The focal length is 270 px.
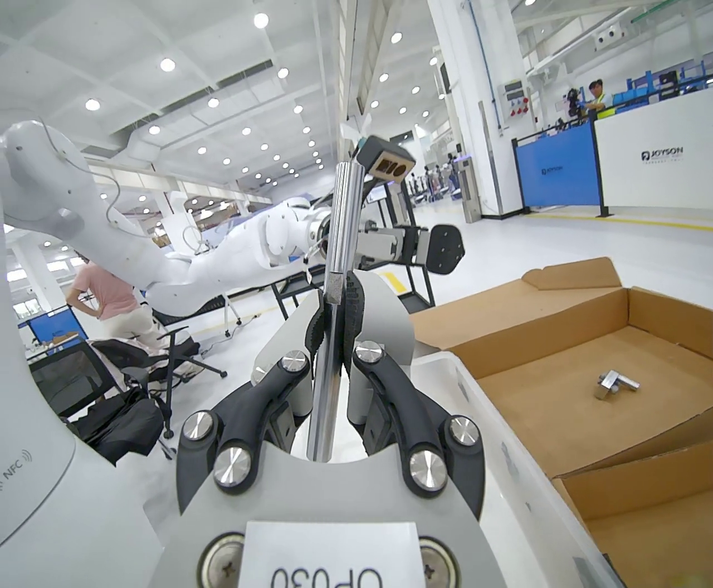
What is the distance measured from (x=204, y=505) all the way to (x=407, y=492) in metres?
0.042

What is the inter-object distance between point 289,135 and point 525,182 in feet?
14.814

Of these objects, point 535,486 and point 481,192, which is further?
point 481,192

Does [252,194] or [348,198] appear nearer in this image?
[348,198]

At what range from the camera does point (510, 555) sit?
8.24 inches

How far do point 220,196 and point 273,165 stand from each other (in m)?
1.303

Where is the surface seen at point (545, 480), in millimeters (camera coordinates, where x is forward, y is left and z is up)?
(193, -166, -145)

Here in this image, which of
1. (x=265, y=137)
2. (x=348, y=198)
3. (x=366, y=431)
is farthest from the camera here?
(x=265, y=137)

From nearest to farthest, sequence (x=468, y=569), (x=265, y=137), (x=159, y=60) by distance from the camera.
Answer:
(x=468, y=569) → (x=159, y=60) → (x=265, y=137)

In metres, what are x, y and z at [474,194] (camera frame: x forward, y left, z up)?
(3.911, -2.120, 1.468)

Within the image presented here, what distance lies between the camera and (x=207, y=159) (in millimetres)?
5668

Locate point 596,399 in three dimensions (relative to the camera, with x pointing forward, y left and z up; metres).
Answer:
(0.304, -0.327, -0.132)

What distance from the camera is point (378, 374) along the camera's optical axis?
81 millimetres

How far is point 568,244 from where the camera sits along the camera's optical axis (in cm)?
224.0

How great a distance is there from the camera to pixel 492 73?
9.418 feet

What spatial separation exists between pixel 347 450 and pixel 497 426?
0.207 metres

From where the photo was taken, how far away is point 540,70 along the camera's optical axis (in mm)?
4063

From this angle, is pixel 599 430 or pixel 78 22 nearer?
pixel 599 430

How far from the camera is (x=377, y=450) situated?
0.081 metres

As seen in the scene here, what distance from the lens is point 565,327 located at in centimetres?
39.0

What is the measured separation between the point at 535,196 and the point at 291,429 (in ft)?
13.814

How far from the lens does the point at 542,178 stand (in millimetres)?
2990

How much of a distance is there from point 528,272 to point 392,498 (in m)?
0.695
